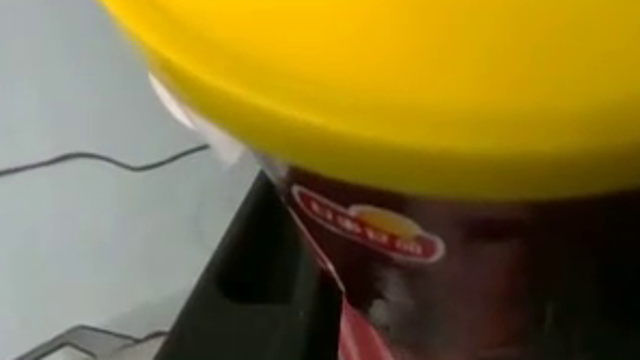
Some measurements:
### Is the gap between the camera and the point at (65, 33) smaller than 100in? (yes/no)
yes

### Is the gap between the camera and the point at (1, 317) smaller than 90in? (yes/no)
yes

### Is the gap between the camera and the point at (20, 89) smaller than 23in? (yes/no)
no

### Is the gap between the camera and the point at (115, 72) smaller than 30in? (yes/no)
no

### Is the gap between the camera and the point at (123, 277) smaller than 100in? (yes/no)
yes

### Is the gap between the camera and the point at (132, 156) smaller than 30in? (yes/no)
no

